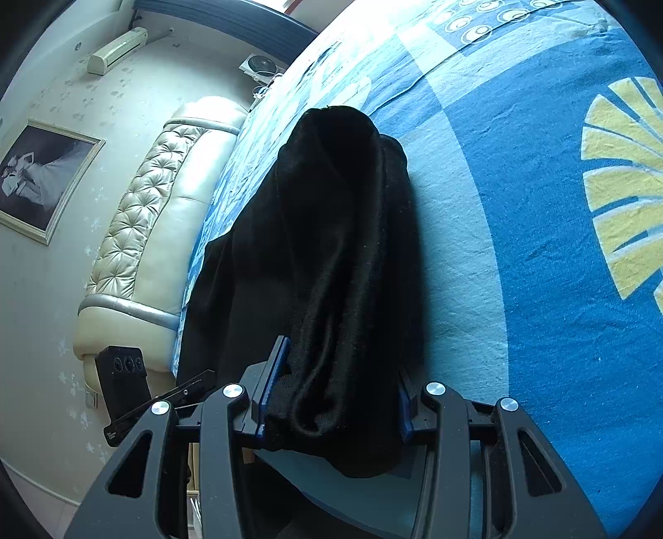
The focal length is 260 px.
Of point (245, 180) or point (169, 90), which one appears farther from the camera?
point (169, 90)

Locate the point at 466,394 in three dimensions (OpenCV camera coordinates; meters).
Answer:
(0.050, 0.044, 0.080)

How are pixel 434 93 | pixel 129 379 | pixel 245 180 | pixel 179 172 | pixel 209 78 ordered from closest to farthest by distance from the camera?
1. pixel 434 93
2. pixel 129 379
3. pixel 245 180
4. pixel 179 172
5. pixel 209 78

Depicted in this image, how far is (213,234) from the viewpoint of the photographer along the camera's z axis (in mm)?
780

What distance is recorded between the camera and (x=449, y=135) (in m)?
0.118

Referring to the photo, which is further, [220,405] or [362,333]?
[362,333]

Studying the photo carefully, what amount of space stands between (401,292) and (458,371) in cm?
3.9

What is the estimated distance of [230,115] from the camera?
1.352 meters

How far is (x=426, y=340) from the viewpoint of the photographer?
103mm

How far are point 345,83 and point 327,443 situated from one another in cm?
37.7

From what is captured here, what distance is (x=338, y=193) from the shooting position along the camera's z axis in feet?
0.365

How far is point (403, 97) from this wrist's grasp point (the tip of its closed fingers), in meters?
0.191

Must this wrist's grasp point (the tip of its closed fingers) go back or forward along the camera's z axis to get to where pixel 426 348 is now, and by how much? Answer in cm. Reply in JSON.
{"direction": "back", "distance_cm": 2.7}

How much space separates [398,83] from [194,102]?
189.3 cm

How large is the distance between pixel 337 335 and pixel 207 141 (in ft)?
5.309

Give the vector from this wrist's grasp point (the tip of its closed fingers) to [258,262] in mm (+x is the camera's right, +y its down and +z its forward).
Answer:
(-55, -48, 46)

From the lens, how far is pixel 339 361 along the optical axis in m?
0.088

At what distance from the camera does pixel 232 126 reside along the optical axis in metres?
1.331

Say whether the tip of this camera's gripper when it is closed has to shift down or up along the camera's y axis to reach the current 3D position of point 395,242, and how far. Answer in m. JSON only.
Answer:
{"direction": "up", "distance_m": 0.051}

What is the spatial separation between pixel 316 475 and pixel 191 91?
2.553 m

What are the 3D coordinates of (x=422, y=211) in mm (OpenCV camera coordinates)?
(46, -35, 123)

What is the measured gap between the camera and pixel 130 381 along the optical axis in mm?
207

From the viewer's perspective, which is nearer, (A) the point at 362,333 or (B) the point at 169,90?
(A) the point at 362,333

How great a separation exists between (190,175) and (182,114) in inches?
23.31

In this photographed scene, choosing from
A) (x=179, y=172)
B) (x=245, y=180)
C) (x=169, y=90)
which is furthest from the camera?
(x=169, y=90)

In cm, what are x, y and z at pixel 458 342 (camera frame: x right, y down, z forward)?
(4.9, 2.5, 9.0)

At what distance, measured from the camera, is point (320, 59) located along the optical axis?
18.90 inches
